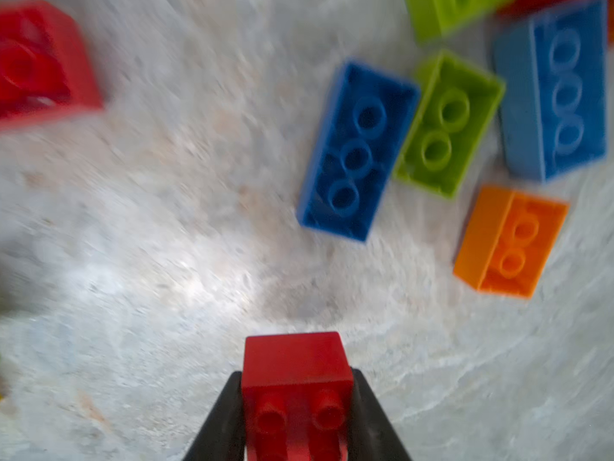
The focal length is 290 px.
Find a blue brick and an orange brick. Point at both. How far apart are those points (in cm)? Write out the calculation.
Blue brick: pixel (371, 103), depth ≈ 11.8 cm
Orange brick: pixel (517, 221), depth ≈ 13.8 cm
Offset across the image ≈ 8.8 cm
Depth offset = 13.8 - 11.8 = 2.0 cm
Straight-line distance = sqrt(offset across the image^2 + depth offset^2) = sqrt(8.8^2 + 2.0^2) = 9.0 cm
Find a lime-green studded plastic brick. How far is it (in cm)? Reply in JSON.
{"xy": [457, 81], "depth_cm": 12.1}
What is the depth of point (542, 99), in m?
0.126
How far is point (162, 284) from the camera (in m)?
0.149
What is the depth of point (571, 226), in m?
0.168
